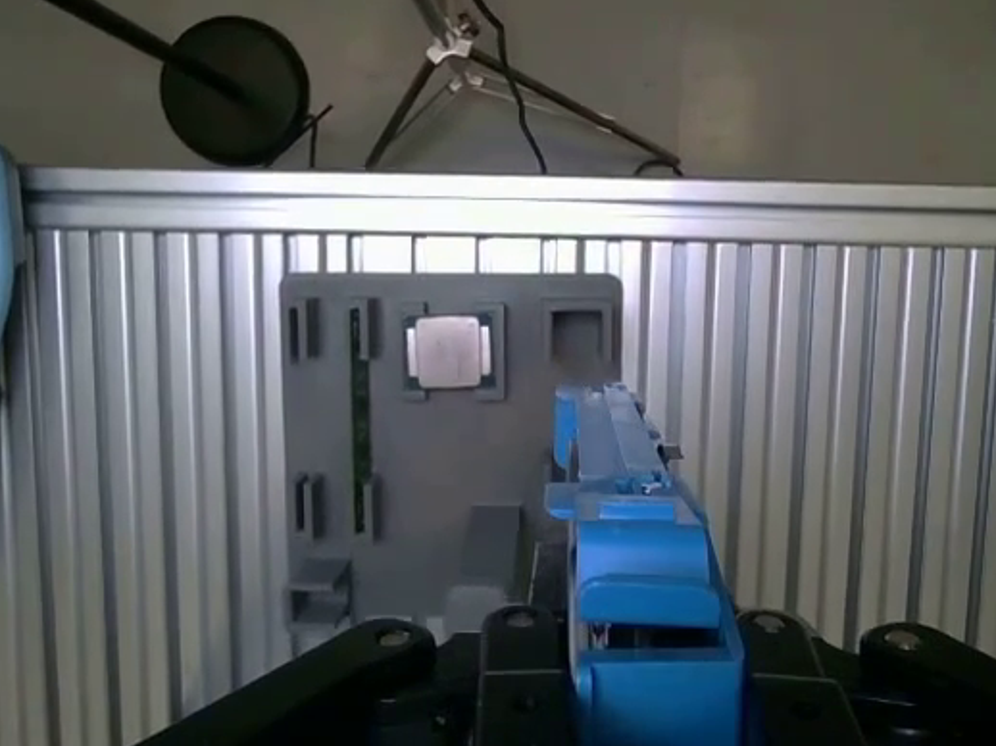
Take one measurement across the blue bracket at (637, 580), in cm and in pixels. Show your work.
Physical size ≈ 2.2 cm
Edges: (572, 591), (718, 568)
Apparent size = sqrt((718 - 572)^2 + (591 - 568)^2) = 148 px
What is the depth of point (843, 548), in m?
0.474
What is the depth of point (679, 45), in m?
1.223
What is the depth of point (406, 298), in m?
0.454
